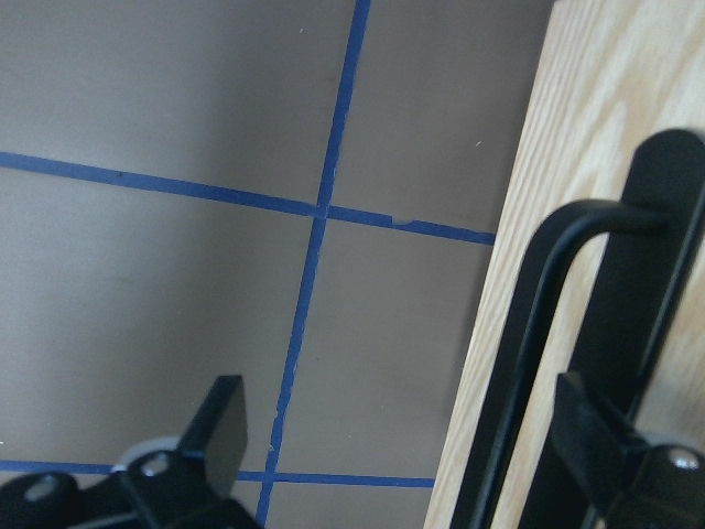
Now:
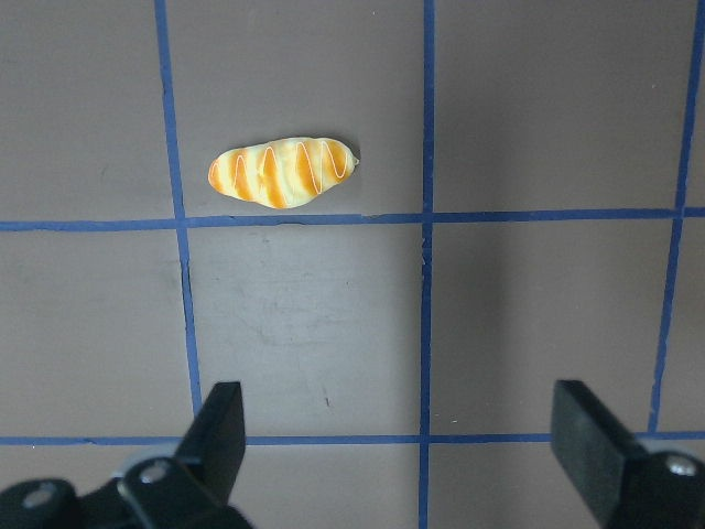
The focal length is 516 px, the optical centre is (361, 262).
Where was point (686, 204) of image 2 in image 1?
[332, 201]
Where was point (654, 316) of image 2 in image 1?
[282, 336]
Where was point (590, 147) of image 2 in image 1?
[209, 95]
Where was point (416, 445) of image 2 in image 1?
out of view
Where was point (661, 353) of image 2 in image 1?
[287, 380]
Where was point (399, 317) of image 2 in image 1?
out of view
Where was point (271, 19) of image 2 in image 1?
out of view
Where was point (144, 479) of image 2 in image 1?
on the gripper
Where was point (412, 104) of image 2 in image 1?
out of view
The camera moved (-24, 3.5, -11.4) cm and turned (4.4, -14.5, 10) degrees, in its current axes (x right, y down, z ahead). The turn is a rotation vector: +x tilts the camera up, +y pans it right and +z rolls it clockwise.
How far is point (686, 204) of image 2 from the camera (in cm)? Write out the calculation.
Match in image 1: (332, 201)
Lens distortion: small
With the camera's turn undone = (332, 201) rotated by (-4.4, 14.5, -10) degrees = (456, 235)
Disparity in x = 456 - 686 = -230 px
Pixels from centre = 456 - 361 = 95 px
Depth = (focal length * move right - pixels from centre * move ahead) / disparity = (516 * (-24) - 95 * (-11.4)) / (-230) = (-12384 - (-1083)) / (-230) = -11301 / (-230) = 49.1 cm
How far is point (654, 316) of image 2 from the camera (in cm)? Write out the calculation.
Match in image 1: (282, 336)
Lens distortion: small
With the camera's turn undone = (282, 336) rotated by (-4.4, 14.5, -10) degrees = (430, 378)
Disparity in x = 430 - 654 = -224 px
Pixels from centre = 430 - 361 = 69 px
Depth = (focal length * move right - pixels from centre * move ahead) / disparity = (516 * (-24) - 69 * (-11.4)) / (-224) = (-12384 - (-786.6)) / (-224) = -11597.4 / (-224) = 51.8 cm
